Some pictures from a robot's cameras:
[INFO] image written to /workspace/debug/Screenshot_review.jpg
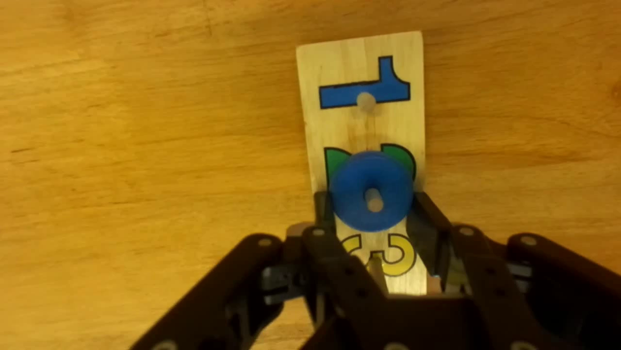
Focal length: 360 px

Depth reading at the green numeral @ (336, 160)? 16.9 centimetres
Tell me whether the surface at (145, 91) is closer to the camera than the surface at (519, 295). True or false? false
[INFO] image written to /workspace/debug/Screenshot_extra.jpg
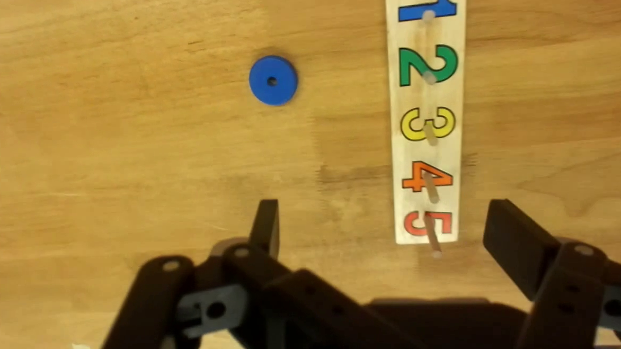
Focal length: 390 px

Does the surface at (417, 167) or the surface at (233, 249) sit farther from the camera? the surface at (417, 167)
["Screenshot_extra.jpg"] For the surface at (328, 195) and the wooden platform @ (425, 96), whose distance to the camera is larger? the surface at (328, 195)
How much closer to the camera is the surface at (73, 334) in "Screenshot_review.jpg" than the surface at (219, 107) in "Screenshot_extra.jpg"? 11.3 centimetres
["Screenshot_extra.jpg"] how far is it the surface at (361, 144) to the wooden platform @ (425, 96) 6.5 centimetres
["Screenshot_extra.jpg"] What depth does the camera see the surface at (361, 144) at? 33.0 centimetres
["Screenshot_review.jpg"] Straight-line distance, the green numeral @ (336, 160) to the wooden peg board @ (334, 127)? 1.6 centimetres
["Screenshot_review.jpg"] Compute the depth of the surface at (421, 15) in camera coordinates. 15.5 centimetres
